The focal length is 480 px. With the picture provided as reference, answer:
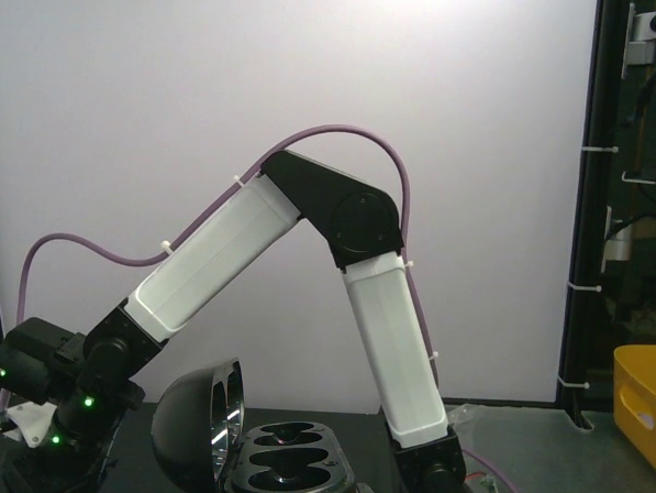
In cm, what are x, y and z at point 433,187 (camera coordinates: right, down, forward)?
(16.3, -9.2, 76.0)

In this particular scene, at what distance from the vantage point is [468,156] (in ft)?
2.453

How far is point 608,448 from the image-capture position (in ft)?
2.299

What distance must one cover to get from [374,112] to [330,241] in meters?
0.398

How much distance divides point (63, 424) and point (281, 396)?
0.453 metres

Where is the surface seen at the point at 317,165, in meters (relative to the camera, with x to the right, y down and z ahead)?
(-0.009, -0.065, 0.386)

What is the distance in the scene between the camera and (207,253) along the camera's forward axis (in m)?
0.417

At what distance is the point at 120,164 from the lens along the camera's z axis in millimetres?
776

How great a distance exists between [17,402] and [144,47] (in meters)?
0.542

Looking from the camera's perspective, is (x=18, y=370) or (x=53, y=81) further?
(x=53, y=81)

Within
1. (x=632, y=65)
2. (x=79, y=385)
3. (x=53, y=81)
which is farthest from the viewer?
(x=53, y=81)

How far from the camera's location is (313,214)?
1.295ft

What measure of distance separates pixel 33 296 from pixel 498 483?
0.814 meters

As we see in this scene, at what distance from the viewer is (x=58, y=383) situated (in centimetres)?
43.3

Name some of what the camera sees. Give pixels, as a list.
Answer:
- purple cable [338,128]
- open charging case [288,467]

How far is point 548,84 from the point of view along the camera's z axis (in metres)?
0.718

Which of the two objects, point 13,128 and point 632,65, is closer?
point 632,65

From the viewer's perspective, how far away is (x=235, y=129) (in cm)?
75.5
